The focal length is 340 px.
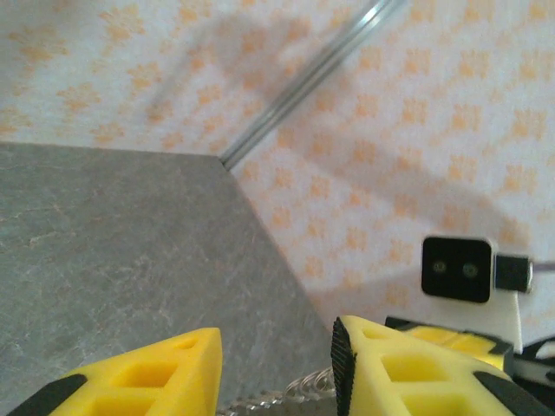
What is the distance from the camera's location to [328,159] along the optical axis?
757 millimetres

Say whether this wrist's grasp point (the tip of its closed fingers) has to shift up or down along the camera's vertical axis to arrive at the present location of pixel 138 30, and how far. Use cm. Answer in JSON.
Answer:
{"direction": "up", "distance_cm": 26.4}

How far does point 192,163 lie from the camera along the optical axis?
747 millimetres

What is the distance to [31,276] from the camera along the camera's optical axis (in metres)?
0.383

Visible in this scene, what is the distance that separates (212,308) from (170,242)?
5.09 inches

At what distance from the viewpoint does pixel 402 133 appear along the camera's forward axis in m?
0.675

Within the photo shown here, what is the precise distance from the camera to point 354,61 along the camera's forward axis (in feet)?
2.325

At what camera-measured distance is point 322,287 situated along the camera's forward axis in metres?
0.791

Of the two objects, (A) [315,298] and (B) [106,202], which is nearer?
(B) [106,202]

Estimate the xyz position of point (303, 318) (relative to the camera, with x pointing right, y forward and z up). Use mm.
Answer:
(64, 707, -228)

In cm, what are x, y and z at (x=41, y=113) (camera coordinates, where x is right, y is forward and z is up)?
(-31.3, 45.6, 12.9)

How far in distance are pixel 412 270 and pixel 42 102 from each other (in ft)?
2.257

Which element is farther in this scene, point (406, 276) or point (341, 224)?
point (341, 224)

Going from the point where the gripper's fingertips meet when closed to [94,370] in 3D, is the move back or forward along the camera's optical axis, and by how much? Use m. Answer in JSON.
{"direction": "back", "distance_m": 0.027}

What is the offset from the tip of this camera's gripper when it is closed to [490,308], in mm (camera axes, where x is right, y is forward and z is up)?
(135, 118, -28)

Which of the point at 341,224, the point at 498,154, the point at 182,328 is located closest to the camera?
the point at 182,328

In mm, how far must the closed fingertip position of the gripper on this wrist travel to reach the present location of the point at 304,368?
587

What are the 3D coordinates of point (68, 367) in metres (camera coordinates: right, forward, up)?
(-0.217, 0.357, -0.167)

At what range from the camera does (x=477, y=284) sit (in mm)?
210

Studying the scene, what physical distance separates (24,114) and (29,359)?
30.6 centimetres

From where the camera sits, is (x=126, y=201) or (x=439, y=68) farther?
(x=439, y=68)

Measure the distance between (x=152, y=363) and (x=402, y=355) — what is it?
5.2 cm

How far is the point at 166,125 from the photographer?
0.633 metres

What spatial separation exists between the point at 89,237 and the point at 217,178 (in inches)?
14.17

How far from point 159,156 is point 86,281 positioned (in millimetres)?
323

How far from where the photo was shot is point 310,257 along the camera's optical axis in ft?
2.626

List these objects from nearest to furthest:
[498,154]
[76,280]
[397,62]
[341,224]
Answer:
1. [76,280]
2. [498,154]
3. [397,62]
4. [341,224]
